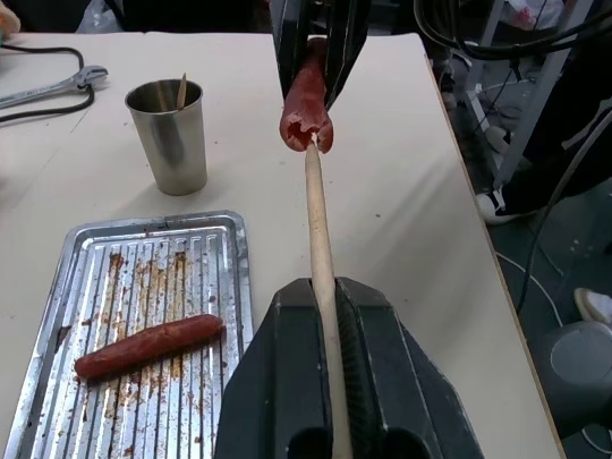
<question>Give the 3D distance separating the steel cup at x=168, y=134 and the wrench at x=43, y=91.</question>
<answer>Roughly 29.5 centimetres</answer>
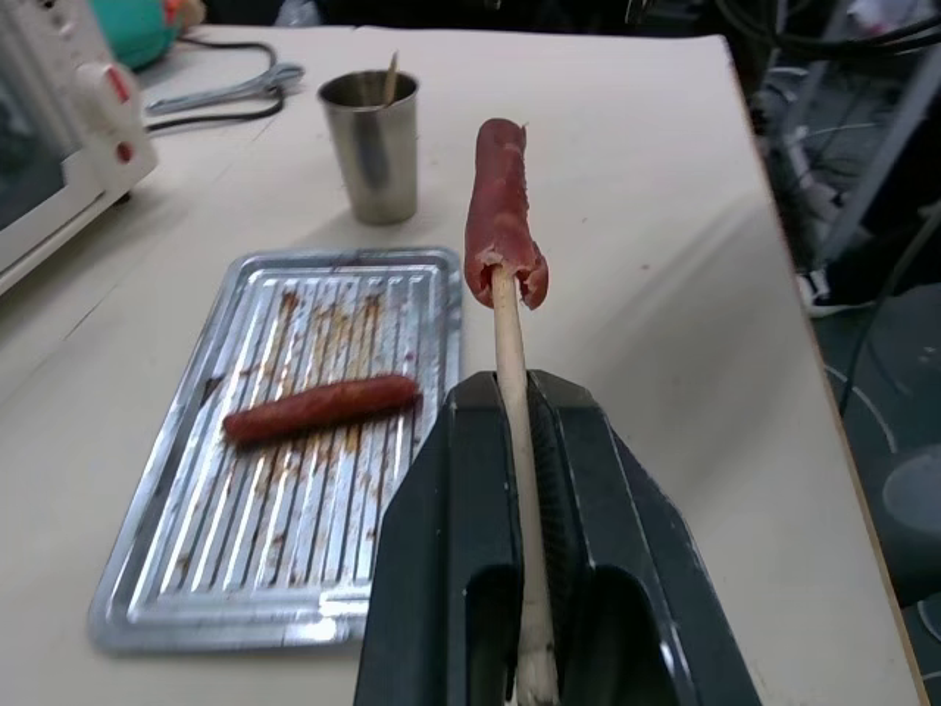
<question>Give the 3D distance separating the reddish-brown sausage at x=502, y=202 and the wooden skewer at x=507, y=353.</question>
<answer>Roughly 5.3 centimetres</answer>
